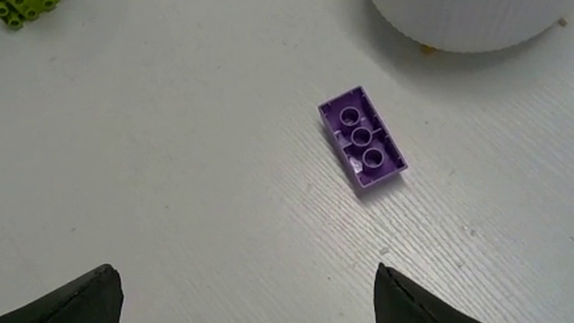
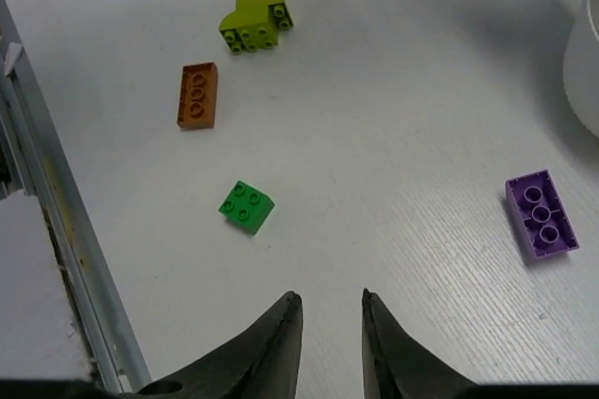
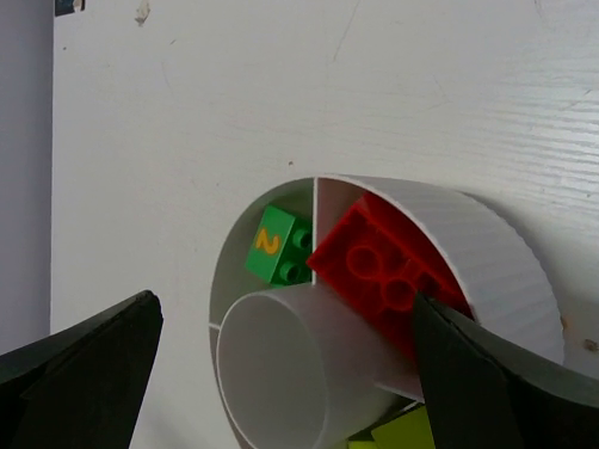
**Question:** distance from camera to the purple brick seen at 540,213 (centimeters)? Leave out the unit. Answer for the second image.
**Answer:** 34.7

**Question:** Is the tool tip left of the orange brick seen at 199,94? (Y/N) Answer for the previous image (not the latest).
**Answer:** N

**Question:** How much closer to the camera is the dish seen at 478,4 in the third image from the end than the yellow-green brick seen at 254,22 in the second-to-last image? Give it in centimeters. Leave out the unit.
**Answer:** 14.5

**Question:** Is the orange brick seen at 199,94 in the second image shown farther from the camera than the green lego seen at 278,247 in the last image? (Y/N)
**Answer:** Y

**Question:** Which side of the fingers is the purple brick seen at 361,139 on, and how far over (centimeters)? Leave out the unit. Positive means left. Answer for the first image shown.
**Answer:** -6.7

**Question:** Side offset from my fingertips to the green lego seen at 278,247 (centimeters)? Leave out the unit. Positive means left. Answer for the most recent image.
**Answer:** +0.5

